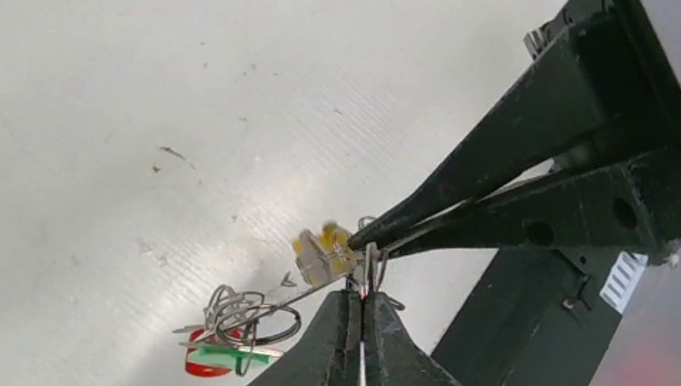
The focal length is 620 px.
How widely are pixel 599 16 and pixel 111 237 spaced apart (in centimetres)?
34.2

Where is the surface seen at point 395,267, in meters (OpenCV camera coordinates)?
(0.041, 0.056, 0.458)

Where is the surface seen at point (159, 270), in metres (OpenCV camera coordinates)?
(-0.117, 0.050, 0.403)

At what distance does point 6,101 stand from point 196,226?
141 mm

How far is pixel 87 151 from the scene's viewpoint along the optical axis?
16.06 inches

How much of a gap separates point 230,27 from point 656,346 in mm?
447

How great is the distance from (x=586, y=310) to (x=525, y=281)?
2.52 inches

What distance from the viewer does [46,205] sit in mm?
391

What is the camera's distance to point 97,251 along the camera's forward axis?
0.393m

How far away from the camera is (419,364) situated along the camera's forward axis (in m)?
0.095

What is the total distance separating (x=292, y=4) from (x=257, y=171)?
13.9 centimetres

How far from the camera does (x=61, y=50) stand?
42.0 centimetres

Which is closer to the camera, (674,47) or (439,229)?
(674,47)

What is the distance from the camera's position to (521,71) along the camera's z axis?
54.6 centimetres

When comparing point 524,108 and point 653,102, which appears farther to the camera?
point 524,108

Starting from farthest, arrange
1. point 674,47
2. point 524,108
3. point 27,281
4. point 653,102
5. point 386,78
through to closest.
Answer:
point 386,78, point 27,281, point 524,108, point 653,102, point 674,47

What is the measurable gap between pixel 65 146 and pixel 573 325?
1.335 ft

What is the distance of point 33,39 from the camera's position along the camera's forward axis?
0.416m

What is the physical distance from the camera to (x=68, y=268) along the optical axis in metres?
0.385

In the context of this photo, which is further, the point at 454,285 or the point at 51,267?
the point at 454,285

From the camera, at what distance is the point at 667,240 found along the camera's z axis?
128mm

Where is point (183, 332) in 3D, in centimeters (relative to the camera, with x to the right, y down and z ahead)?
(-10.0, 9.0, 39.7)

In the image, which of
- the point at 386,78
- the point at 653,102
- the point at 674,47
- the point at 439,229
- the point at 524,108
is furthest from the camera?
the point at 386,78
